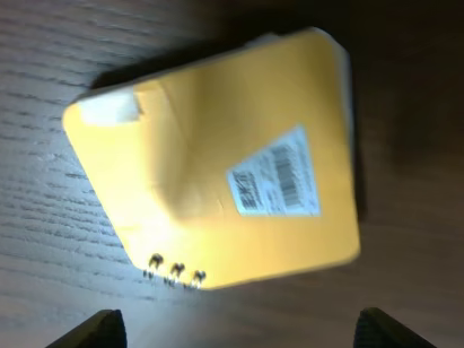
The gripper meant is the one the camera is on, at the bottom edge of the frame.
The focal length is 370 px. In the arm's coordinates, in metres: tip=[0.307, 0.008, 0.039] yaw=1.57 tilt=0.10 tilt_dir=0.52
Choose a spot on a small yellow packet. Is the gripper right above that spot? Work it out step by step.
Small yellow packet: at (218, 158)
Going straight down, the gripper lands at: (233, 250)
Gap right in the picture ≈ -0.004 m
Gap up in the picture ≈ 0.035 m
Picture right, in the arm's axes = (cos(yaw), sin(yaw)) = (cos(1.57), sin(1.57)) = (0.001, 1.000)
Picture up, in the arm's axes = (-sin(yaw), cos(yaw)) = (-1.000, 0.001)
Move = gap right × picture right + gap up × picture up = -0.004 × (0.001, 1.000) + 0.035 × (-1.000, 0.001) = (-0.035, -0.004) m
Target = tip + move = (0.307, 0.008) + (-0.035, -0.004) = (0.272, 0.004) m
Length of the move = √((-0.035)² + (-0.004)²) = 0.035 m
Lined up (within 0.02 m)? 0.035 ≥ 0.02, so no
